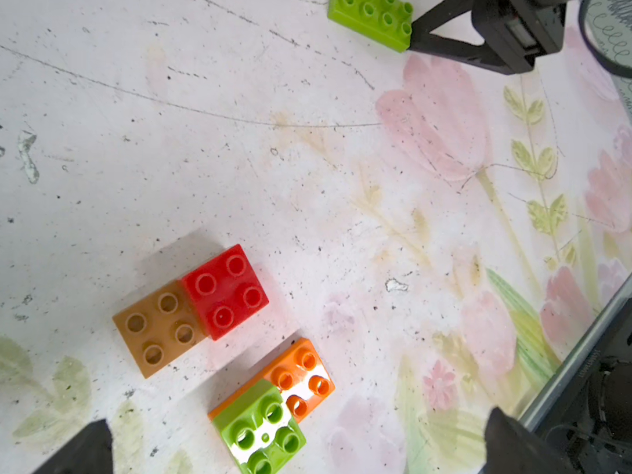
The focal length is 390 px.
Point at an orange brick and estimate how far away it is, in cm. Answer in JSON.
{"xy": [160, 329], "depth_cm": 18.8}
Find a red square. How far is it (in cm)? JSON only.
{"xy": [226, 293], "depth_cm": 18.6}
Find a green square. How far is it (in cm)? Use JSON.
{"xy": [257, 426], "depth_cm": 18.2}
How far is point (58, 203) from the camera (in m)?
0.186
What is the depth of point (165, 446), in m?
0.191
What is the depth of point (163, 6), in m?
0.221
